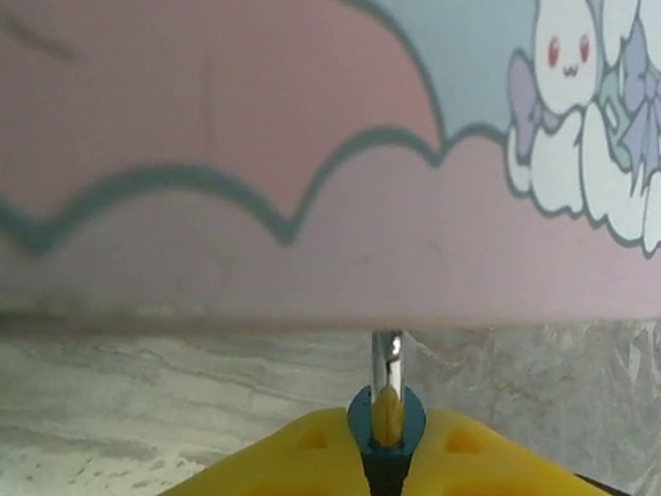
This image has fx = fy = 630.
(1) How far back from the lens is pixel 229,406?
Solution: Roughly 13.1cm.
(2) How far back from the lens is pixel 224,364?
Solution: Roughly 12.9cm.
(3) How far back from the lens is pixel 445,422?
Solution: Roughly 8.6cm.
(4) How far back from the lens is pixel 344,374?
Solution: Roughly 15.8cm.
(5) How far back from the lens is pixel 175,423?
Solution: Roughly 12.2cm.
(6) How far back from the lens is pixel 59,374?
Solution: Roughly 10.3cm.
